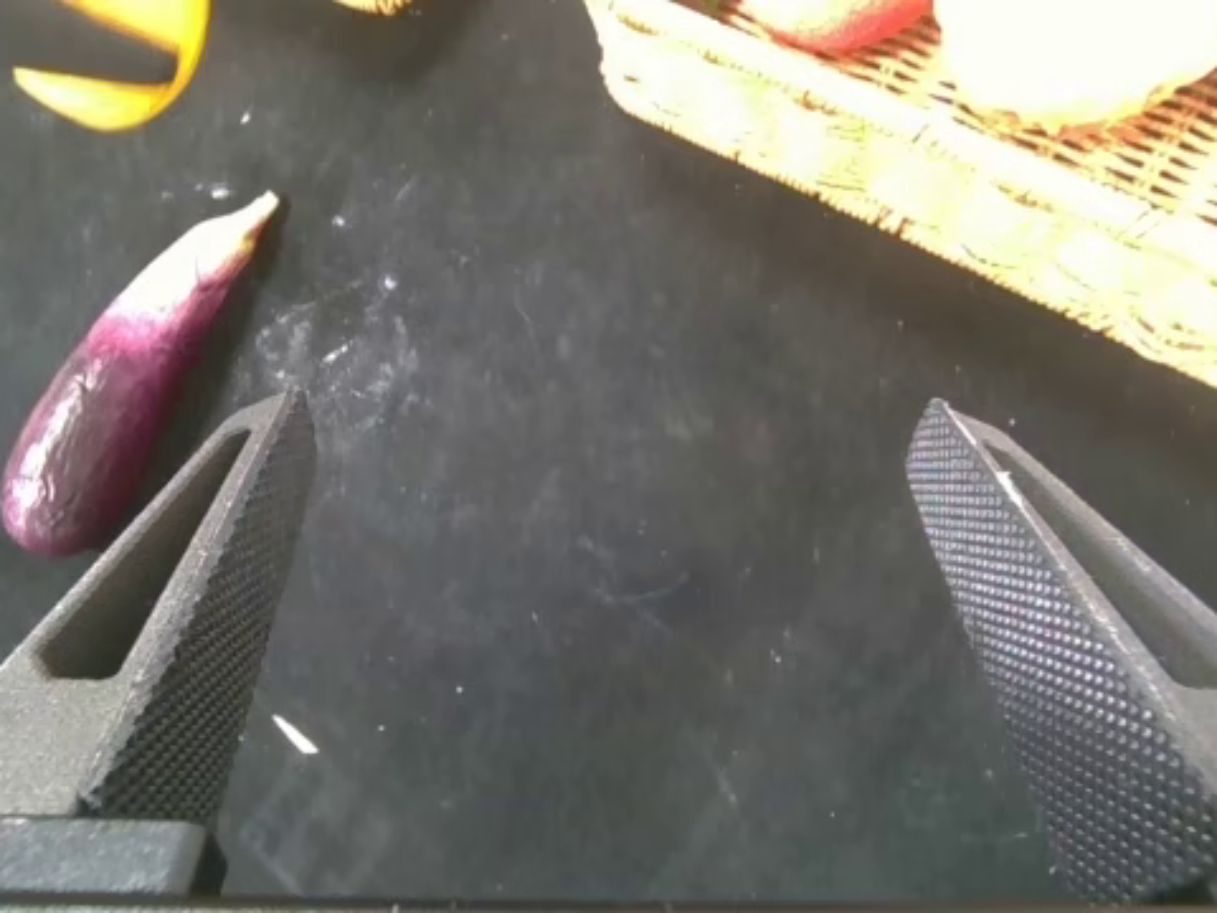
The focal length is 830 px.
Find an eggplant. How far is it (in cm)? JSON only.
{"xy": [128, 381], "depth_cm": 32.5}
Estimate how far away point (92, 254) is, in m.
0.381
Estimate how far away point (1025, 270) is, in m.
0.246
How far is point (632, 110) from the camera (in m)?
0.308
